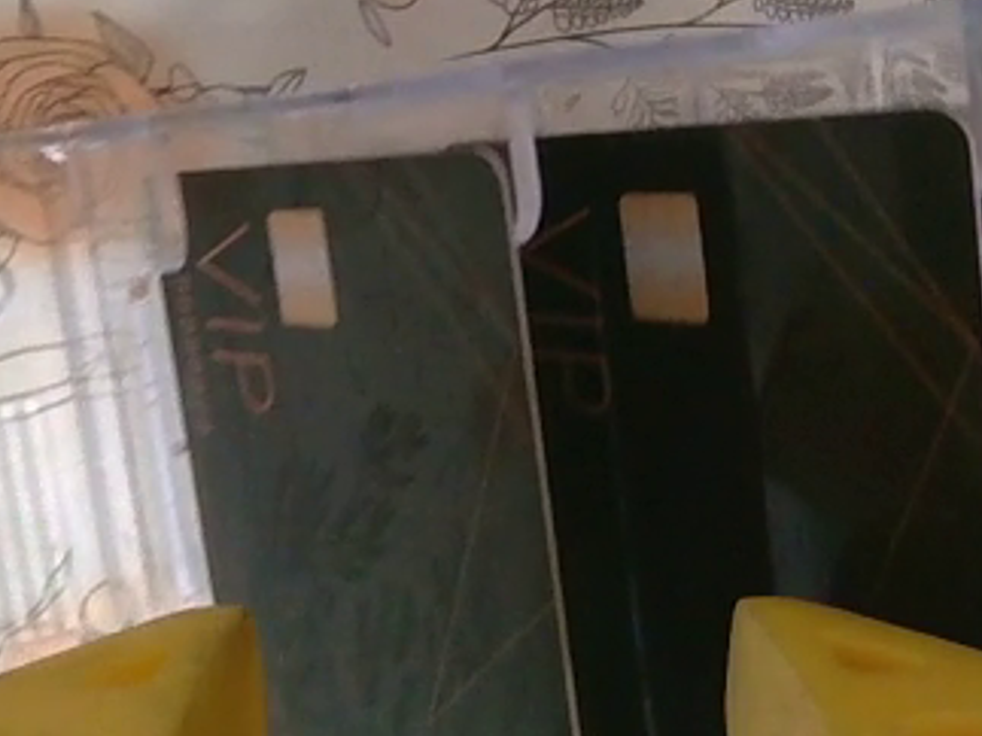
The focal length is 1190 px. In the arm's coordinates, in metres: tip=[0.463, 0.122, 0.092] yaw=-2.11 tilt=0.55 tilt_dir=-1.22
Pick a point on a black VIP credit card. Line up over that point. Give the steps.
Black VIP credit card: pixel (357, 387)
Spot straight below the gripper: (431, 593)
Error right in the image ≈ -0.005 m
Error up in the image ≈ 0.018 m
Image right, in the arm's axes = (cos(yaw), sin(yaw)) = (cos(-2.11), sin(-2.11)) = (-0.513, -0.858)
Image up, in the arm's axes = (-sin(yaw), cos(yaw)) = (0.858, -0.513)
Move = error right * image right + error up * image up = -0.005 * (-0.513, -0.858) + 0.018 * (0.858, -0.513) = (0.018, -0.005) m
New position = tip + move = (0.463, 0.122) + (0.018, -0.005) = (0.481, 0.117) m
Distance to move = sqrt(0.018^2 + (-0.005)^2) = 0.019 m
Lined up before the move (within 0.02 m)? 0.019 < 0.02, so yes
